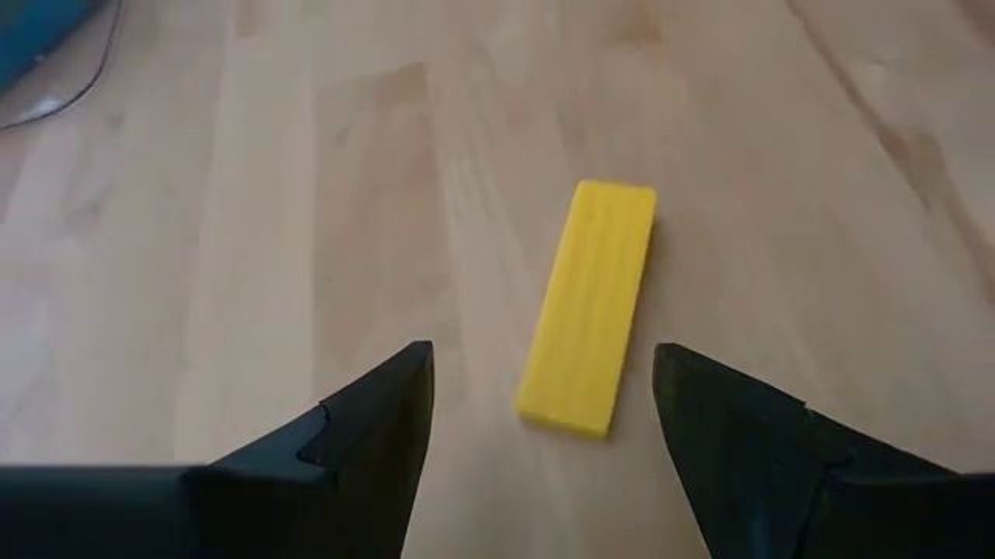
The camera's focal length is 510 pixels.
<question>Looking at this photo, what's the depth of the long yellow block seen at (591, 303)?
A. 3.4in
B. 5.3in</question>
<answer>B.</answer>
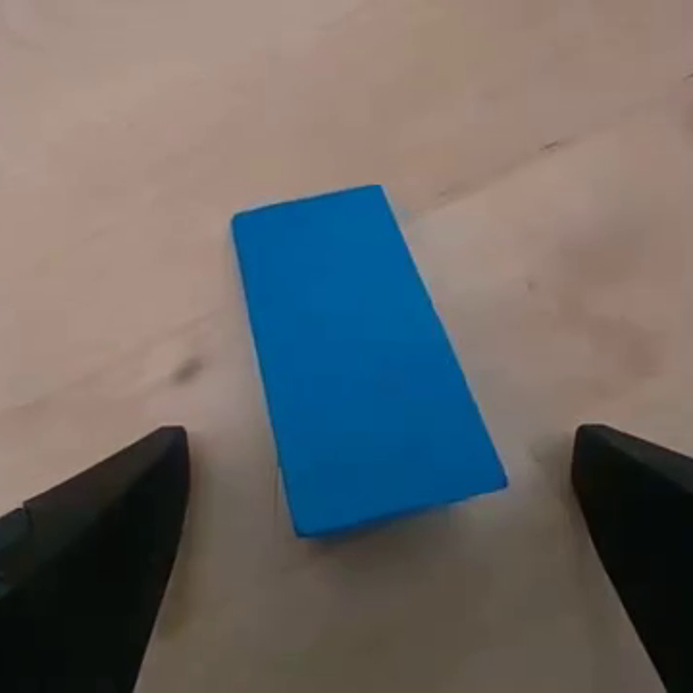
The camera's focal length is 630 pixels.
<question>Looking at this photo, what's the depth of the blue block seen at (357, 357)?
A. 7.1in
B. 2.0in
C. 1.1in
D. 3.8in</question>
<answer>D.</answer>
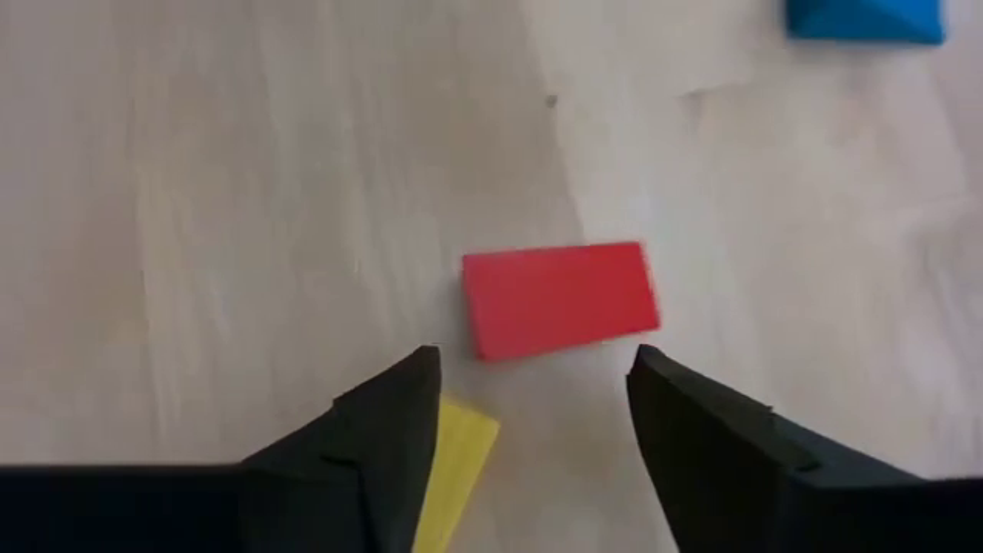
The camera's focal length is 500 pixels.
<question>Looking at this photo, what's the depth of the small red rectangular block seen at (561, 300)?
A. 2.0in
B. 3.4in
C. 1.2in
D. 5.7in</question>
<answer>D.</answer>
